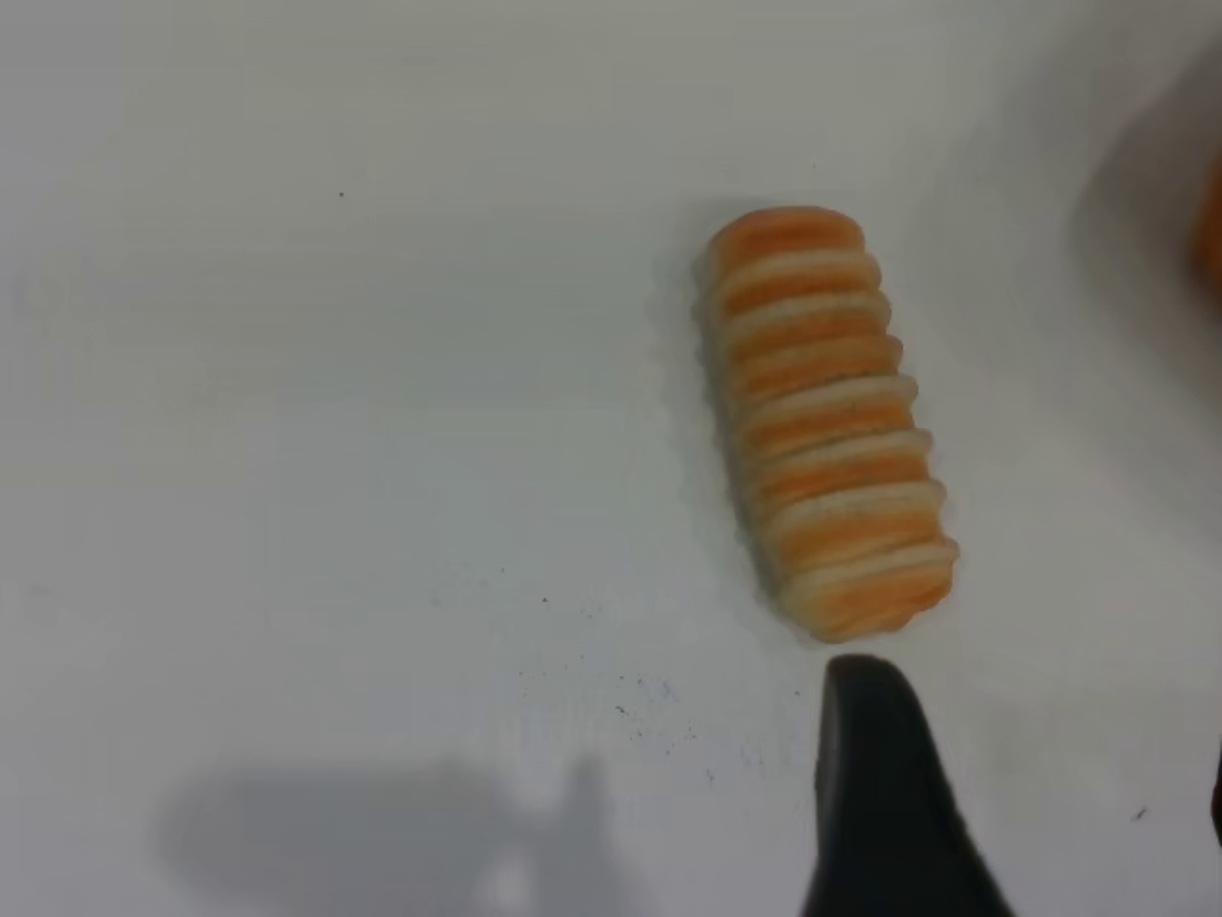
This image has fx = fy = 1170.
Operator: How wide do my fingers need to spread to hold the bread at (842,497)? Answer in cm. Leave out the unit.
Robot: 5.2
